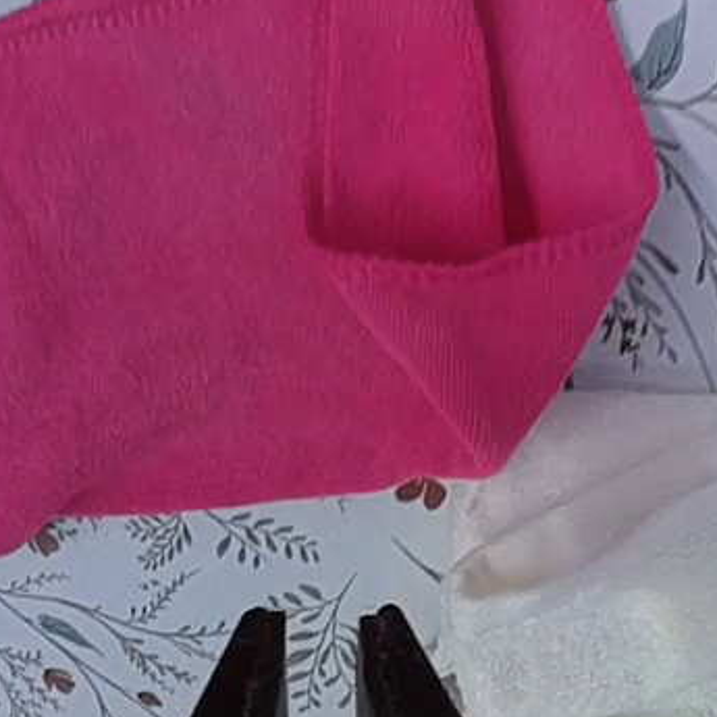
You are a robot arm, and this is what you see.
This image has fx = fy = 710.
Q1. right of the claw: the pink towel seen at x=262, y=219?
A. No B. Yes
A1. A

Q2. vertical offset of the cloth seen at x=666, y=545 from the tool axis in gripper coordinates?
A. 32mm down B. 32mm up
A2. A

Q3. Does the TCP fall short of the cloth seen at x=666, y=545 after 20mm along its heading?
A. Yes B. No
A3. A

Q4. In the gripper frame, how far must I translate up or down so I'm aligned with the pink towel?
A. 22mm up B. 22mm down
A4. A

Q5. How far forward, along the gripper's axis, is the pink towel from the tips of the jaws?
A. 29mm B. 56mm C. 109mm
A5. C

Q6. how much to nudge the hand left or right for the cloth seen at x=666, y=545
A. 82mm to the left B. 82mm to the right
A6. B

